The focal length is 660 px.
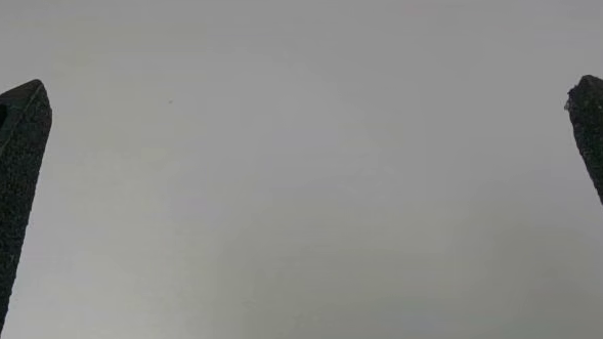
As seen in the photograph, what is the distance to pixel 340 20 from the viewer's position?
36.2 cm

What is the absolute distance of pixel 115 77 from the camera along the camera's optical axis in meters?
0.341

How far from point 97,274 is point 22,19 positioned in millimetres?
197

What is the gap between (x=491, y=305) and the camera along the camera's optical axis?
9.68 inches

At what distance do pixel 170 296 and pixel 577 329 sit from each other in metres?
0.147

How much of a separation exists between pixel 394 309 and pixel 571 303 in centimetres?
6.3

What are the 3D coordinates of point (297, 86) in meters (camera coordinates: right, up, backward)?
(-0.002, 0.042, -0.329)

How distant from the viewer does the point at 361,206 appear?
0.277 meters

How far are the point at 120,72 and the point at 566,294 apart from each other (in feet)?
0.772

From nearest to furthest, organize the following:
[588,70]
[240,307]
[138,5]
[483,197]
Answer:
[240,307] < [483,197] < [588,70] < [138,5]

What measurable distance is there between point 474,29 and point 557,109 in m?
0.068

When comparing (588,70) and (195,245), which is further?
(588,70)

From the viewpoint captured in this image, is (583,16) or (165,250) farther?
(583,16)

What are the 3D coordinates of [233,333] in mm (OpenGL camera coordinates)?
(-25, -58, -242)

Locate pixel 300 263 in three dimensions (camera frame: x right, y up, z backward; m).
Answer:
(-0.001, -0.036, -0.260)

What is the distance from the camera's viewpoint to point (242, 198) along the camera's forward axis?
0.283 m

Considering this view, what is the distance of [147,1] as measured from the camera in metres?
0.384

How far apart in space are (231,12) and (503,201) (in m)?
0.187

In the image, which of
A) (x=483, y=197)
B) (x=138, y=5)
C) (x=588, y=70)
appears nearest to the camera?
(x=483, y=197)

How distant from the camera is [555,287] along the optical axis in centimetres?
25.0

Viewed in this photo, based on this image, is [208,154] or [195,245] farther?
[208,154]

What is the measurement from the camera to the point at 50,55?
35.6 cm

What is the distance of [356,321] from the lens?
24.4 cm
